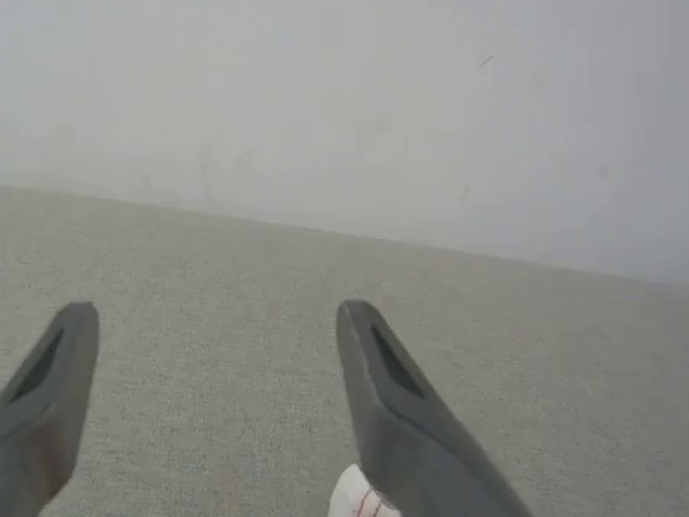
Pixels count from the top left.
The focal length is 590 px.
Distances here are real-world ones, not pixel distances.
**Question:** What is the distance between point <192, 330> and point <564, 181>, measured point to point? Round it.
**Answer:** It comes to 18 inches.

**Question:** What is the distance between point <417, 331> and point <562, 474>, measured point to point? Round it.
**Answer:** It comes to 4 inches.

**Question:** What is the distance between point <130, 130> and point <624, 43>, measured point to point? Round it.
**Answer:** It comes to 18 inches.

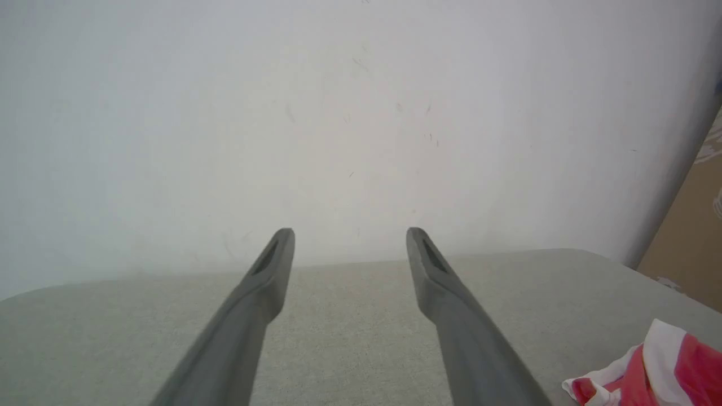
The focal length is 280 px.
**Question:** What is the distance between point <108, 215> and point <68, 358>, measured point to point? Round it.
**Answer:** It comes to 11 inches.

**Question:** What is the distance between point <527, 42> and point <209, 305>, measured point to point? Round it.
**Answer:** It comes to 28 inches.

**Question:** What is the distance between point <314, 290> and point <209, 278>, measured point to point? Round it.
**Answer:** It comes to 6 inches.

